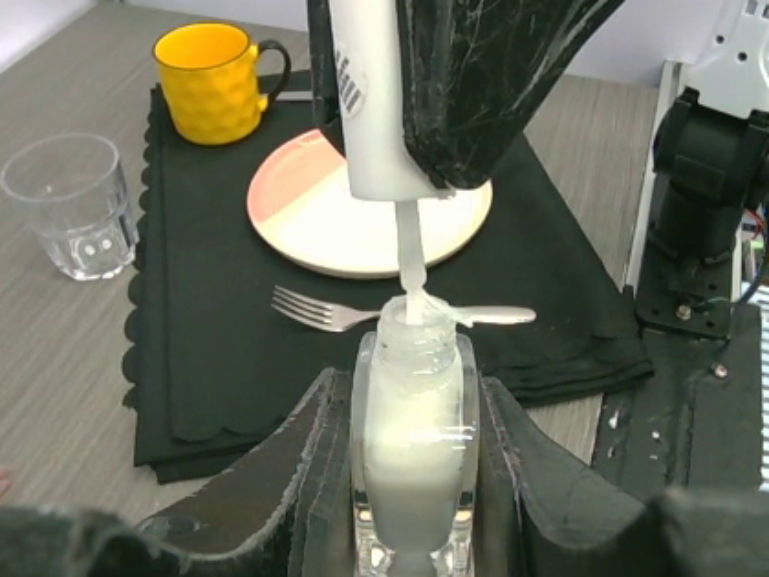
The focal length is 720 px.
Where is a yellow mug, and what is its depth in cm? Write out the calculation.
Pixel: (216, 103)
Edges: (213, 22), (242, 138)
Size in the image = √((242 − 213)² + (138 − 22)²) = 120 px
Actual size ≈ 11.1 cm
Depth = focal length × actual size ÷ size in the image = 720 × 11.1 ÷ 120 = 66.6 cm
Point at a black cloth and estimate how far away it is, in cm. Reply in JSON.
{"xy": [216, 367], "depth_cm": 49.6}
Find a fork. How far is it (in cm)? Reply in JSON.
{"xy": [319, 314], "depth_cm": 53.0}
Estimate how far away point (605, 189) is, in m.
0.655
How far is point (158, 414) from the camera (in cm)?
46.7
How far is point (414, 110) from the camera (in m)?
0.092
